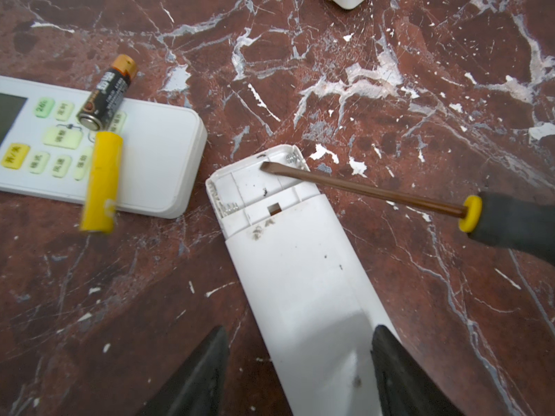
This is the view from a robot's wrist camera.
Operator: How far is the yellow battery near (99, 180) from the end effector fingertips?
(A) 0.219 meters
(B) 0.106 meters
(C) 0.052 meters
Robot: B
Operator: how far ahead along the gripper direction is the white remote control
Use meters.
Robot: 0.021 meters
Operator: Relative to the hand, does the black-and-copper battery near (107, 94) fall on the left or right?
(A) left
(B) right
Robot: A
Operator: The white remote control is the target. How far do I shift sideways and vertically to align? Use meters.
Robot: right: 0.003 meters, then up: 0.017 meters
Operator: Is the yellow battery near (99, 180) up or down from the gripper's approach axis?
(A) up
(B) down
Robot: A
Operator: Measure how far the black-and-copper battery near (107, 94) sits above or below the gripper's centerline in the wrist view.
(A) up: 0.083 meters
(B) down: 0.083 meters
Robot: A
